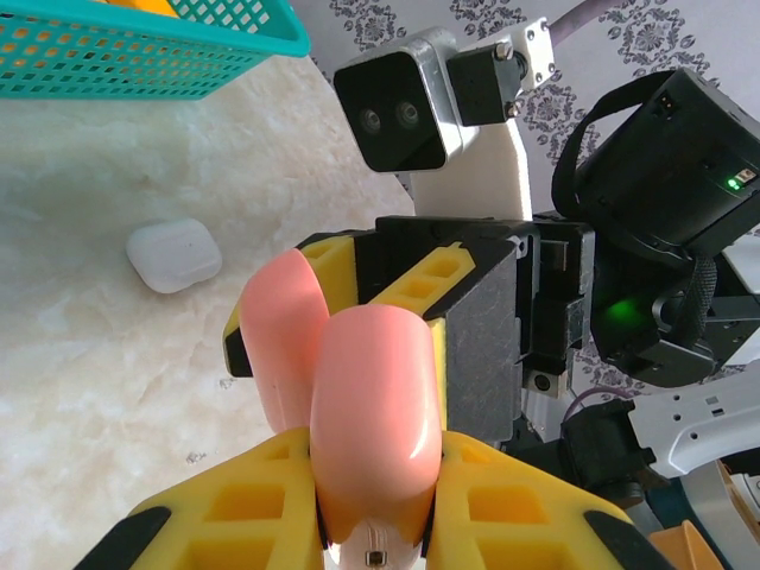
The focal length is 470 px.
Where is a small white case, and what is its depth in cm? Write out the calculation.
Location: (175, 255)
Endpoints: (135, 269), (211, 238)
Apparent size = √((211 - 135)² + (269 - 238)²) = 82 px
Physical size ≈ 5.5 cm
Depth = focal length · physical size / apparent size = 470 · 5.5 / 82 = 31.5 cm
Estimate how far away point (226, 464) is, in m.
0.074
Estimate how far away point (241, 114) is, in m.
0.453
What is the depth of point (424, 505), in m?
0.068
